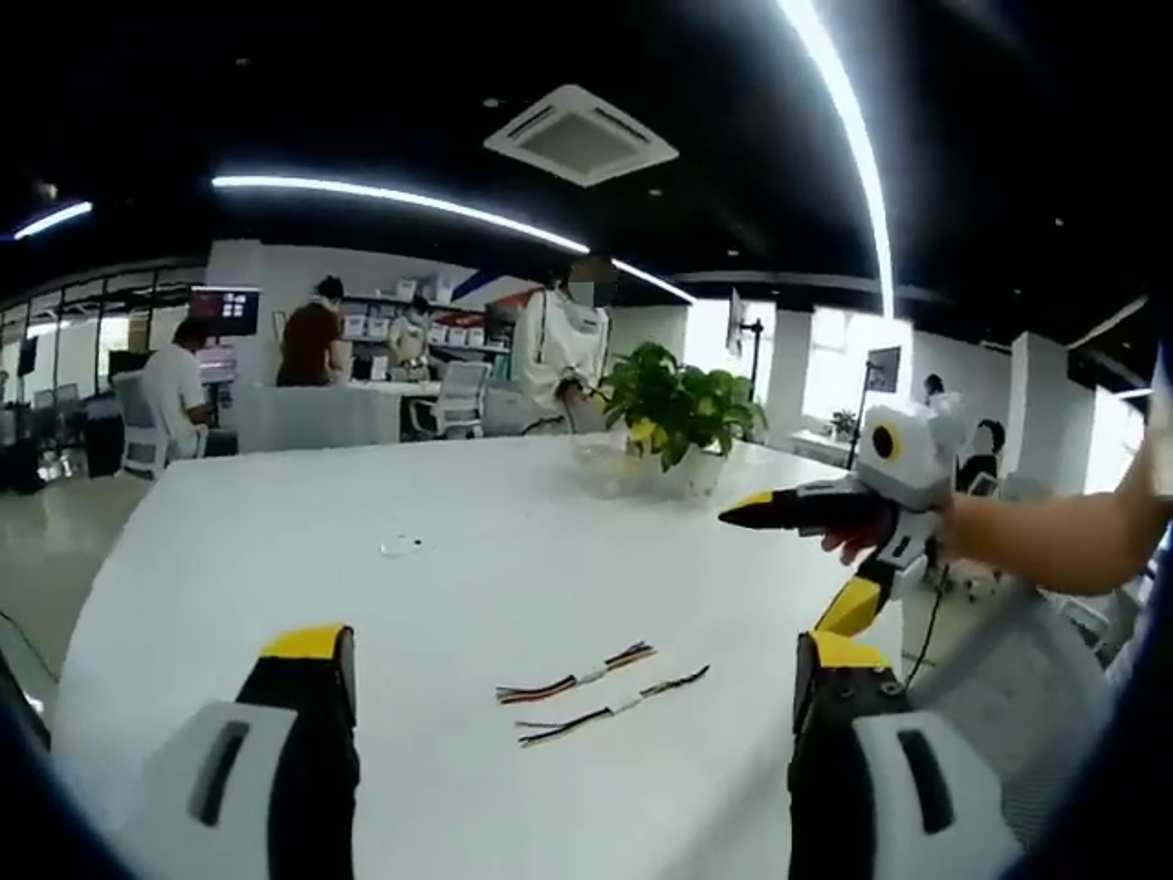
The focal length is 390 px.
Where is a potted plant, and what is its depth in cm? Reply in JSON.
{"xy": [686, 413], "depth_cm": 78.3}
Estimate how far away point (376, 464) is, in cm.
81.5
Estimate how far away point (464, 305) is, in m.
5.479
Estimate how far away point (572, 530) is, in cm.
61.5
